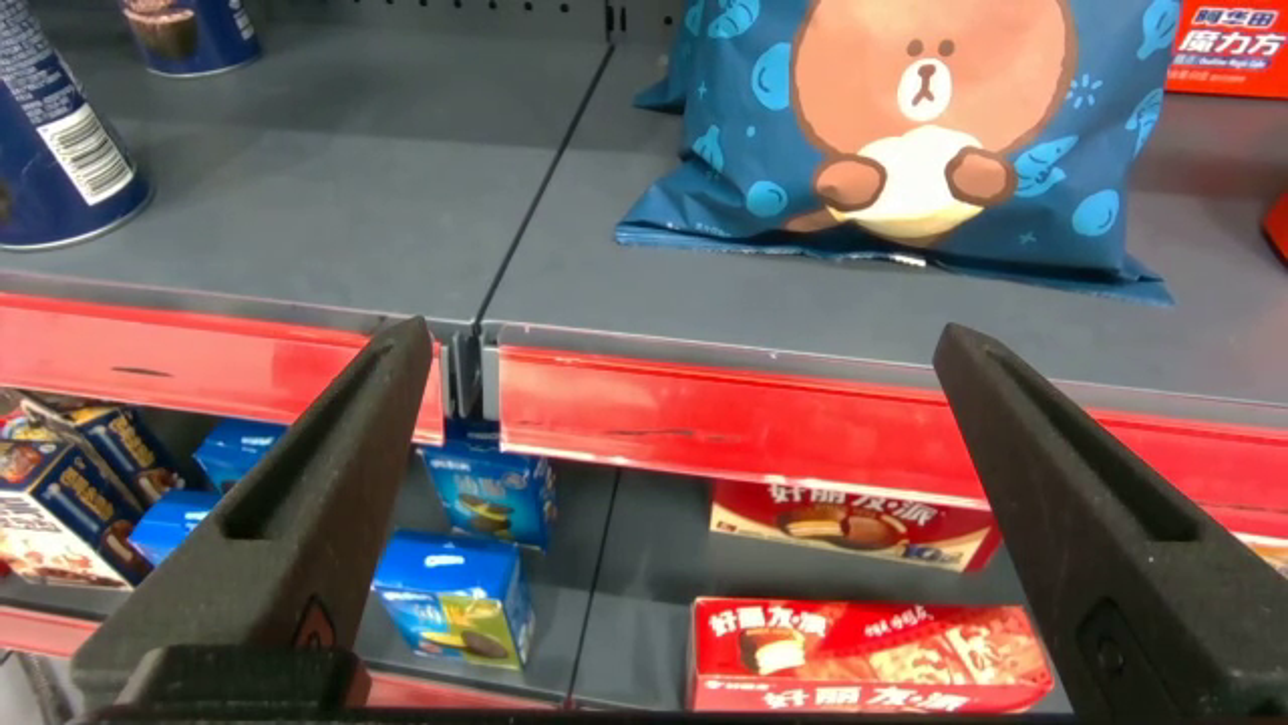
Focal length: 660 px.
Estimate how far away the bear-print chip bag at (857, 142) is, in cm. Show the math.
Real size ≈ 15.5 cm
Edges: (685, 138), (1140, 151)
Size in pixels = √((1140 − 685)² + (151 − 138)²) = 455 px
Distance = focal length × real size ÷ size in pixels = 660 × 15.5 ÷ 455 = 22.5 cm
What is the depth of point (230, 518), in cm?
7.4
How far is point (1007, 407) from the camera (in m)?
0.10
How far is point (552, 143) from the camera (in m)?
0.34
